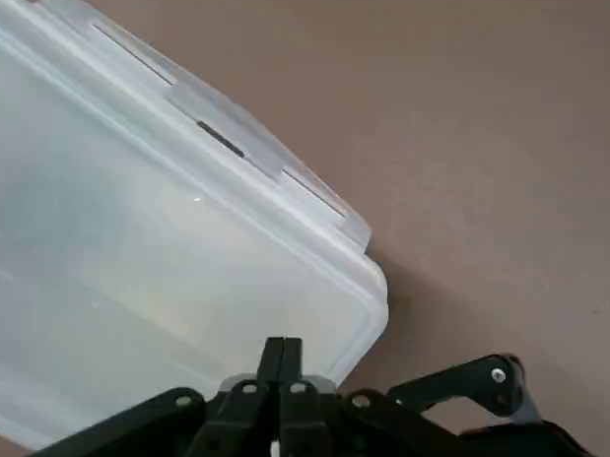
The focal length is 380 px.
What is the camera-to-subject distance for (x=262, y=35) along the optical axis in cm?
25.6

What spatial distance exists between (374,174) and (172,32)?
167mm

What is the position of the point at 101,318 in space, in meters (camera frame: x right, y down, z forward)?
(-0.143, 0.064, 0.267)

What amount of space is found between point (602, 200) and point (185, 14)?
1.152ft

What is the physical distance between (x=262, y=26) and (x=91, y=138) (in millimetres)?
131

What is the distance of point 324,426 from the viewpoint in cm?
8.3

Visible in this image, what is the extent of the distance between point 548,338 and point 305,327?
0.24 metres

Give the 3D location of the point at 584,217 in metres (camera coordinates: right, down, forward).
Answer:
(0.234, -0.009, 0.316)

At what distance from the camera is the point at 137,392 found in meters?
0.28

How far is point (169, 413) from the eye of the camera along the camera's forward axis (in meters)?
0.10

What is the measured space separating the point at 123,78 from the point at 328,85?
0.15 metres

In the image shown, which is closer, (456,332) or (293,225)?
(293,225)

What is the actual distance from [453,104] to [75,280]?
296 mm

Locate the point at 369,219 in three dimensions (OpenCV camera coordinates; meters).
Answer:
(0.049, -0.007, 0.290)

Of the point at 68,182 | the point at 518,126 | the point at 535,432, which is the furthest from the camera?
the point at 518,126

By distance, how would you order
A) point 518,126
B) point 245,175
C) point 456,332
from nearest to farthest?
point 245,175
point 518,126
point 456,332

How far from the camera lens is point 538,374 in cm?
34.0

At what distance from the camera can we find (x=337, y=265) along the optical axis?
174 millimetres

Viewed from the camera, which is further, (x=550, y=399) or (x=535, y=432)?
(x=550, y=399)

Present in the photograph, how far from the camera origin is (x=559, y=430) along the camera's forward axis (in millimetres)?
186

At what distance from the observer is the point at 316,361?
227 mm

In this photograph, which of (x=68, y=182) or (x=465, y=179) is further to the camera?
(x=465, y=179)

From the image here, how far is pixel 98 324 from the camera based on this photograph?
0.27m
